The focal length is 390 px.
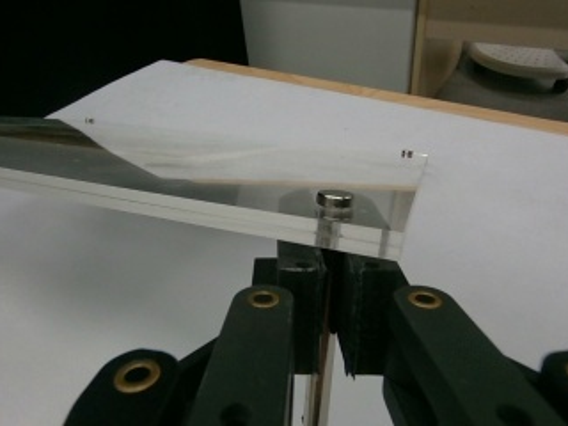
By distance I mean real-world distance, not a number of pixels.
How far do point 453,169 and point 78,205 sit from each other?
0.295m

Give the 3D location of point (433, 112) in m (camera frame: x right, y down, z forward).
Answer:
(0.138, -0.092, 0.353)

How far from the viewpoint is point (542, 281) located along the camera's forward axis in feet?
0.684

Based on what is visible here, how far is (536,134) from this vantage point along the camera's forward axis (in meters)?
0.309

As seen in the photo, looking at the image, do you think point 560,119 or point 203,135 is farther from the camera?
point 560,119

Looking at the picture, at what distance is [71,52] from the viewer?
829mm

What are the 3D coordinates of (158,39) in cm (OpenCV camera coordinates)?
(-31.4, -43.6, 96.7)

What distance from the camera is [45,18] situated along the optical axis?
77.2cm

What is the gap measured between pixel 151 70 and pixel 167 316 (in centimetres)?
40.8

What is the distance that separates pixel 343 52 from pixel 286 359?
139.6cm

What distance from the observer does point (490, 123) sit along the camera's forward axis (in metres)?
0.328

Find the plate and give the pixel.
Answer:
[205, 174]

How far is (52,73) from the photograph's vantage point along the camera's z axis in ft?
2.677

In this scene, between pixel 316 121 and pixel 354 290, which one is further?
pixel 316 121

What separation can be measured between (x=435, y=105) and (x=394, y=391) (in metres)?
0.370

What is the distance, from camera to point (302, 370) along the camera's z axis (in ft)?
0.268

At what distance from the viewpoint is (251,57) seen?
1417 millimetres
